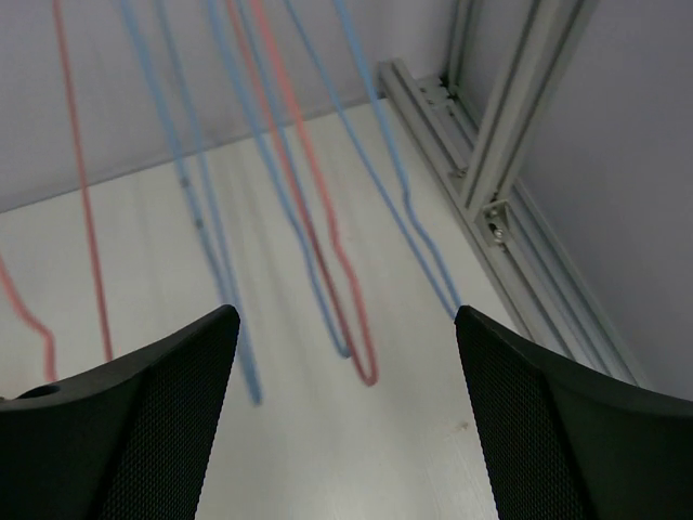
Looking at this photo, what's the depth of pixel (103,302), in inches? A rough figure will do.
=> 22 inches
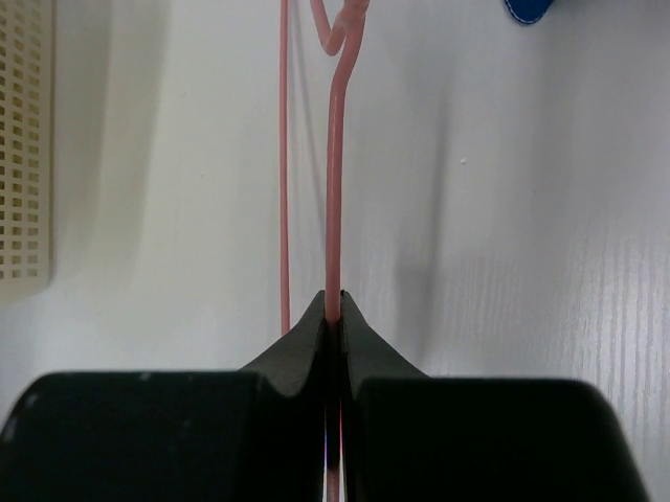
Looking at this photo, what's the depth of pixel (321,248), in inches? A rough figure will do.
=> 9 inches
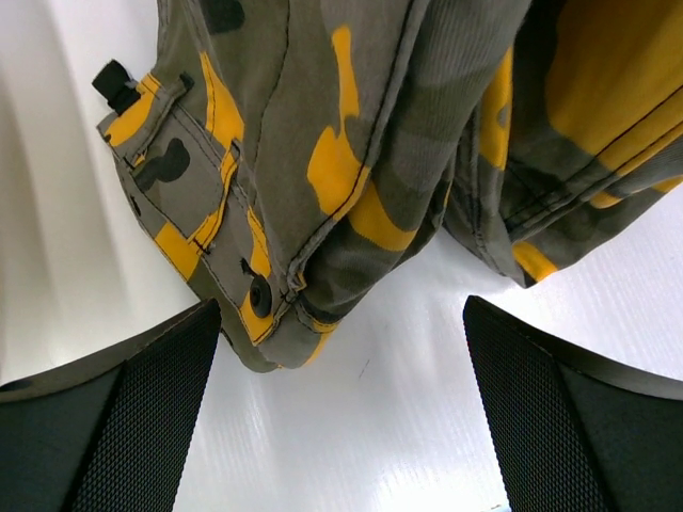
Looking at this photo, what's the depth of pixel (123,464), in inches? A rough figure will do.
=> 3 inches
